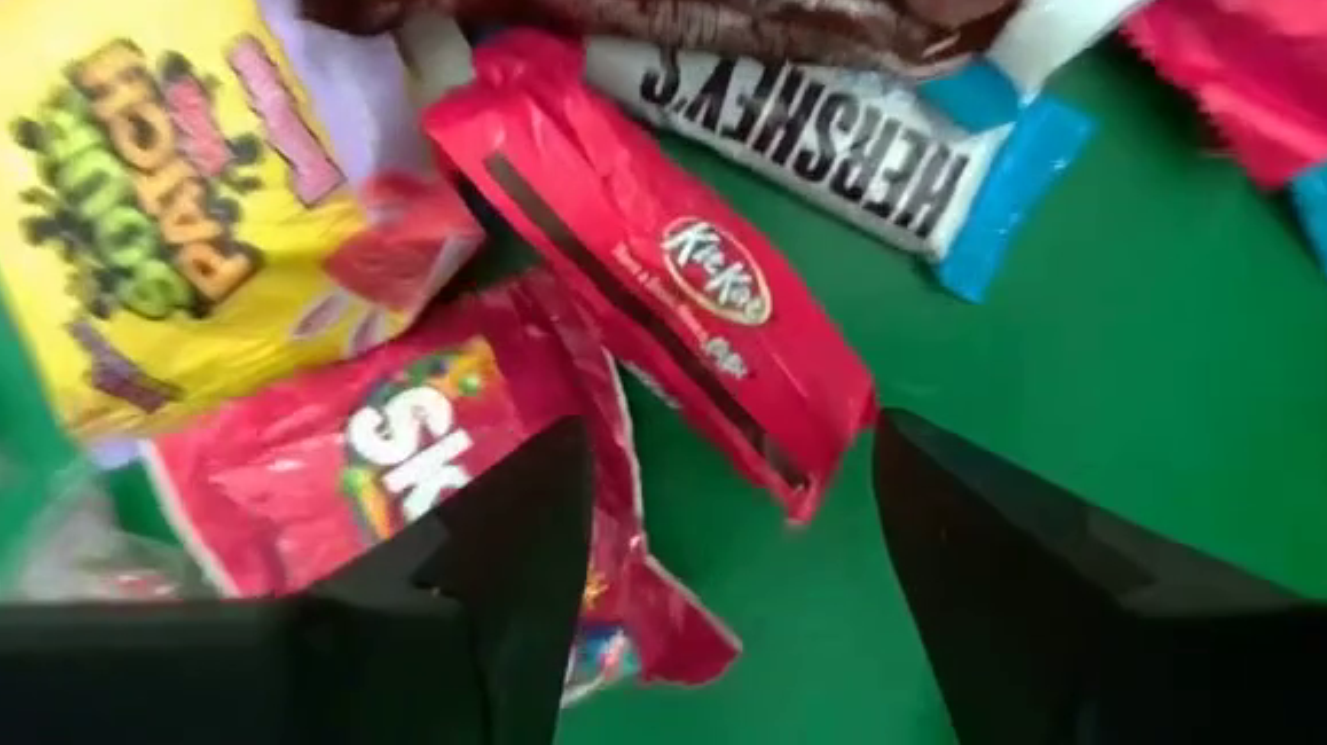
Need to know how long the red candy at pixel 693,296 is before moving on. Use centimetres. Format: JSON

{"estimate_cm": 7.4}

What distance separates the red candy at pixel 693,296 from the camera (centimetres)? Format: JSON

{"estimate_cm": 10.3}

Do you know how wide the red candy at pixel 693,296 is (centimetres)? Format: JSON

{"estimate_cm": 2.5}

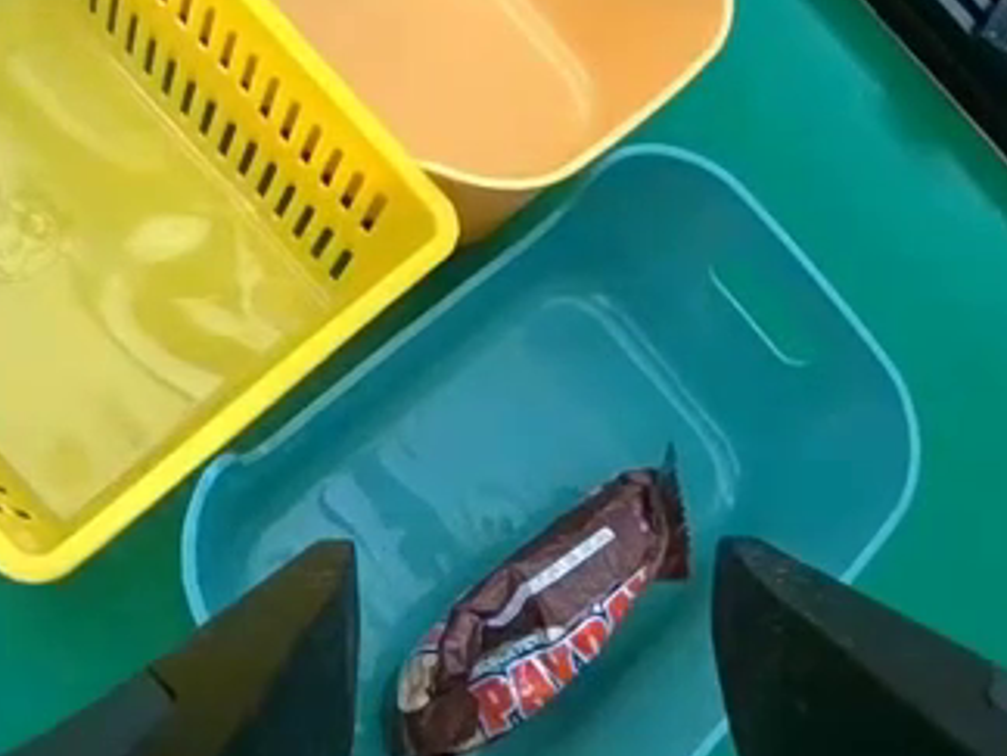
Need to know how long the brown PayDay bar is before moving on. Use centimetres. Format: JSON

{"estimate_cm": 8.9}

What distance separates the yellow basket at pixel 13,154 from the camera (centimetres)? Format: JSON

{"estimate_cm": 24.6}

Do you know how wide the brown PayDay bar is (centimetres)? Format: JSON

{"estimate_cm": 2.7}

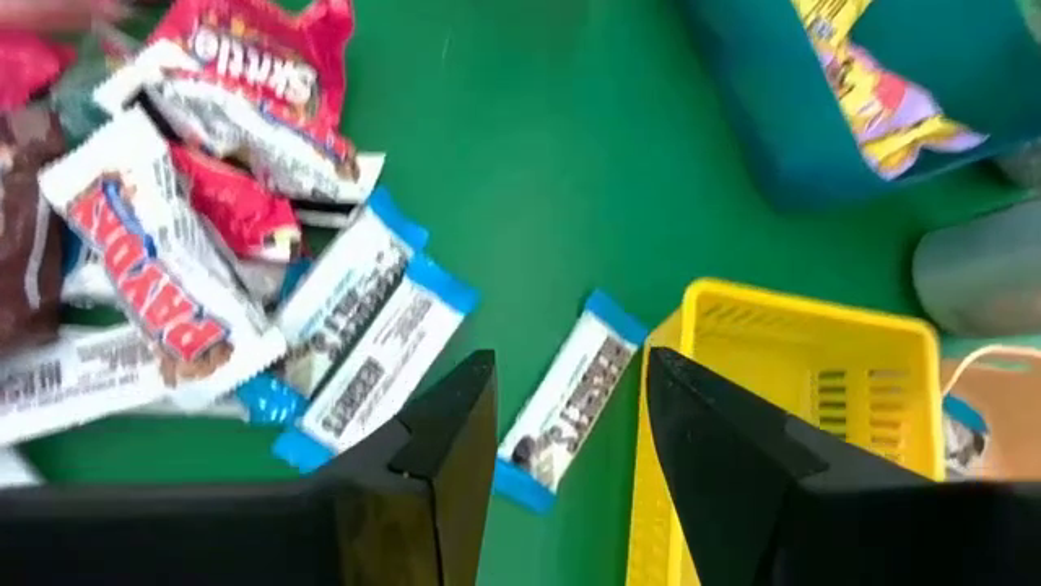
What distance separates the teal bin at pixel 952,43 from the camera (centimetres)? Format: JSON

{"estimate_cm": 27.0}

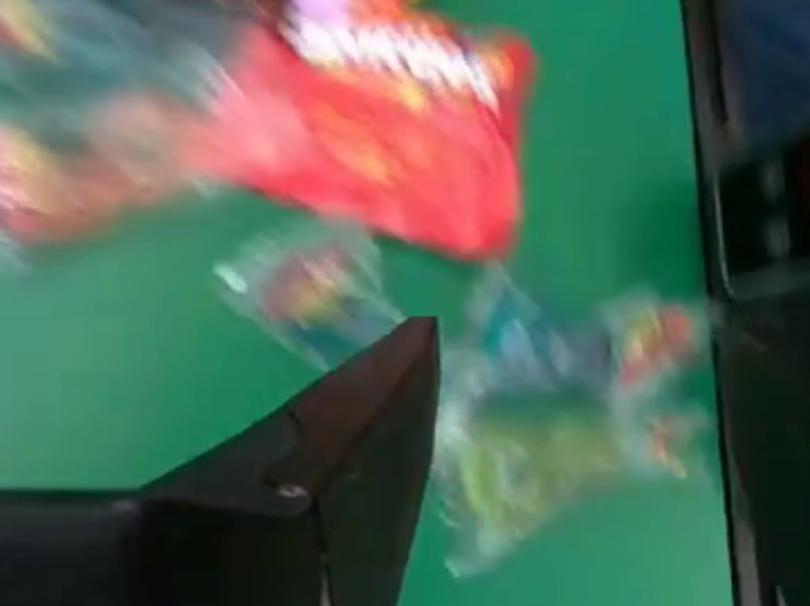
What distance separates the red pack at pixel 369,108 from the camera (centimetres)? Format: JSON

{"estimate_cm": 19.0}

